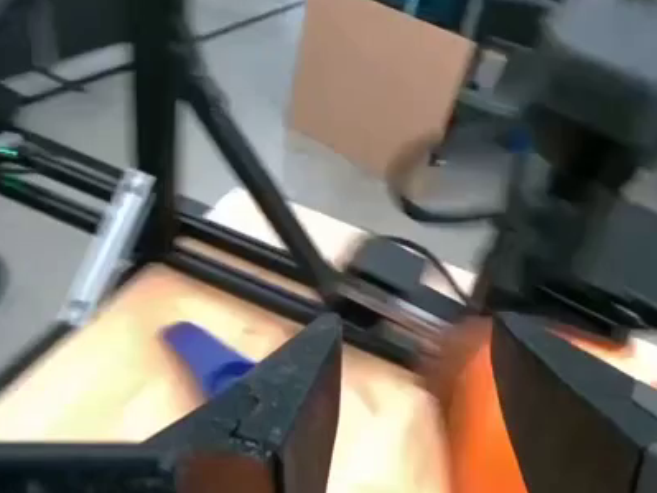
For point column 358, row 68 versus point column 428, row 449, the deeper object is point column 358, row 68.
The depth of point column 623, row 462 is 59 mm.
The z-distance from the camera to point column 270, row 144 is 2481 mm.
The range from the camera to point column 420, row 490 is 425 mm.
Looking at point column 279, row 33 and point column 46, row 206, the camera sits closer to point column 46, row 206.
